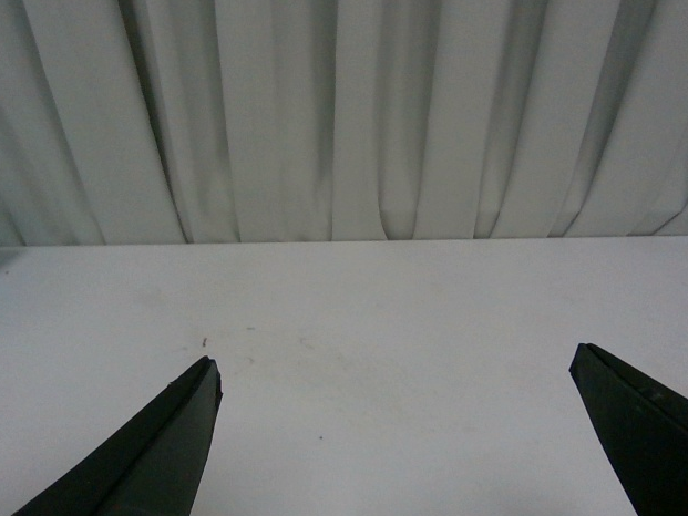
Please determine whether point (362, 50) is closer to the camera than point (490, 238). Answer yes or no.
yes
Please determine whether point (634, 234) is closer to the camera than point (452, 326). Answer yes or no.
no
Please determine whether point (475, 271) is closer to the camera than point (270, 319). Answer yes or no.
no
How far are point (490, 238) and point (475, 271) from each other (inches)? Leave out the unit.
2.1
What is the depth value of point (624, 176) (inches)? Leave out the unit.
23.0
